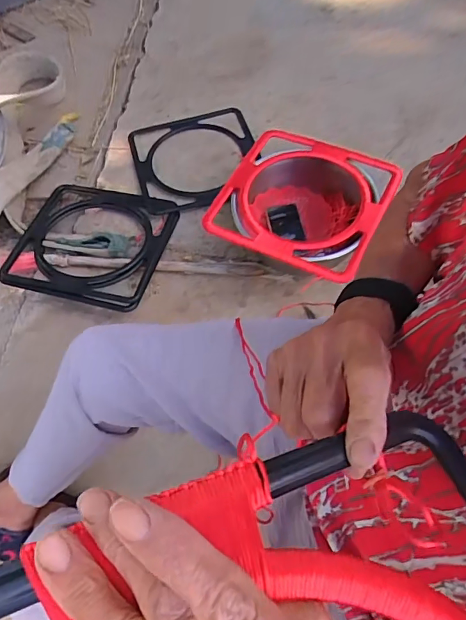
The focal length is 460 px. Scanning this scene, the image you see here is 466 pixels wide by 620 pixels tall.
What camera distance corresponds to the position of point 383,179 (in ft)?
3.953

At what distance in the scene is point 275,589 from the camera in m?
0.185

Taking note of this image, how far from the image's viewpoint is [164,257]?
1.092m

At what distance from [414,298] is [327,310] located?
0.653 m

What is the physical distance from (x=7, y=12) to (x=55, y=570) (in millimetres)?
2178

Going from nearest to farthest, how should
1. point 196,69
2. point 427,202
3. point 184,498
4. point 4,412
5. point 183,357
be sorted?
point 184,498 < point 427,202 < point 183,357 < point 4,412 < point 196,69

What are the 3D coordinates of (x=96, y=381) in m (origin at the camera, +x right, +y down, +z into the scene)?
(-0.158, 0.083, 0.527)

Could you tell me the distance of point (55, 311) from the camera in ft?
3.431

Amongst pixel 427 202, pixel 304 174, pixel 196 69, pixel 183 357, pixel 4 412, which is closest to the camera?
pixel 427 202

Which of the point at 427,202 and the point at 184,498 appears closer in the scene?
the point at 184,498

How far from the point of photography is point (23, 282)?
102.1 cm

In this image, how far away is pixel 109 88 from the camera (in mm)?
1457

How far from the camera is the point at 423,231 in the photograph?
38.5 centimetres

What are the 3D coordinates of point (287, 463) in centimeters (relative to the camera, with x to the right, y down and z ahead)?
(2.6, 7.3, 21.8)

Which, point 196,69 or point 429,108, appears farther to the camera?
point 196,69

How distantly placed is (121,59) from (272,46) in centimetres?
50.6

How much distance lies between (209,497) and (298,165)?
3.102ft

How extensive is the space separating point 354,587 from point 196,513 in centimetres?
7.3

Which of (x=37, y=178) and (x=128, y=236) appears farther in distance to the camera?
(x=37, y=178)

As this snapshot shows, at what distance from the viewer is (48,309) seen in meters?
1.050

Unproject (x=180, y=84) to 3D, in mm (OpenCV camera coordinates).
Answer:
(-159, -681, 1370)

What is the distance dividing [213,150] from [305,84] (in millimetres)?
346

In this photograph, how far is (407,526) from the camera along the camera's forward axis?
31.6 centimetres
